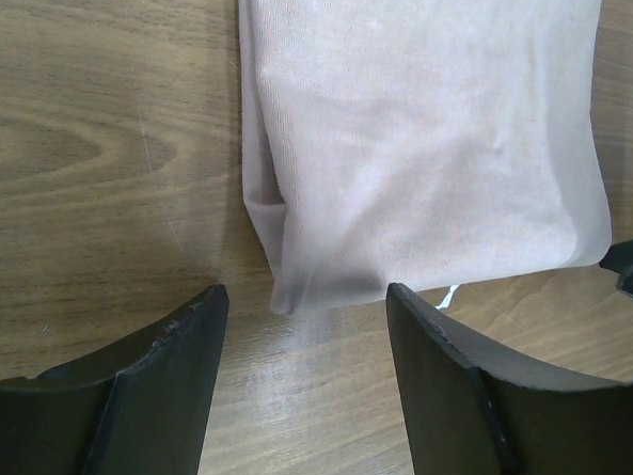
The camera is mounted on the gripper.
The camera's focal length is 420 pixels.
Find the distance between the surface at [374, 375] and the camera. 0.193 metres from the camera.
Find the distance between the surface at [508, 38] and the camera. 0.209 metres from the camera.
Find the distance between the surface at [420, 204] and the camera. 0.175 metres from the camera.
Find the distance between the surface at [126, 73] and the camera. 0.137 metres from the camera.
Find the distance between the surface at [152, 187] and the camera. 0.142 metres from the camera.
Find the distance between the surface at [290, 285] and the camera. 0.143 metres from the camera.
